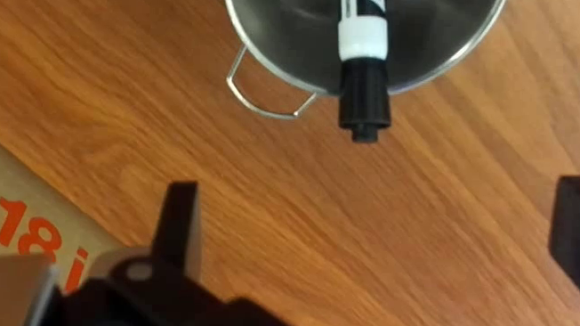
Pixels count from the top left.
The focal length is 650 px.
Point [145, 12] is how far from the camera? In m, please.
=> Point [145, 12] sits about 0.289m away.
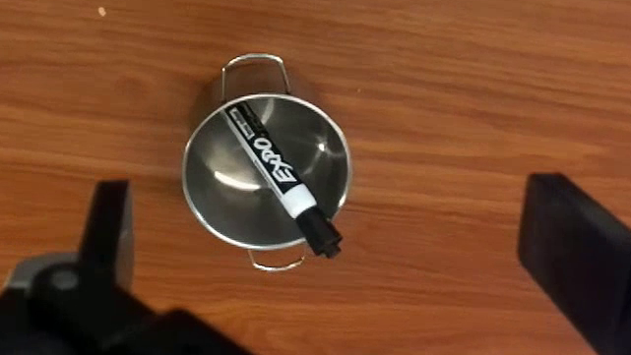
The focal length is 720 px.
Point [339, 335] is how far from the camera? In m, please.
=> Point [339, 335] sits about 0.558m away.
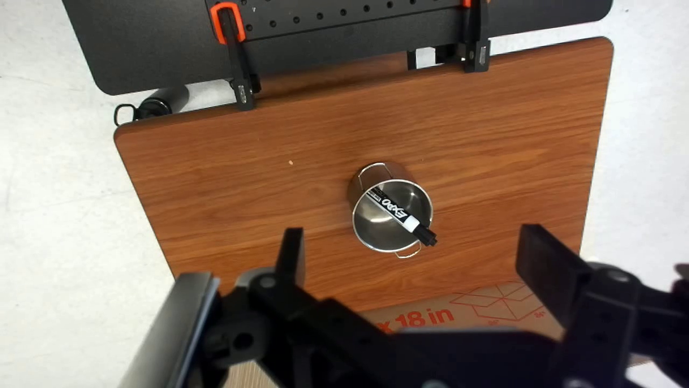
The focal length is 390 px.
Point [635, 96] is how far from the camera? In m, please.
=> Point [635, 96] sits about 1.362m away.
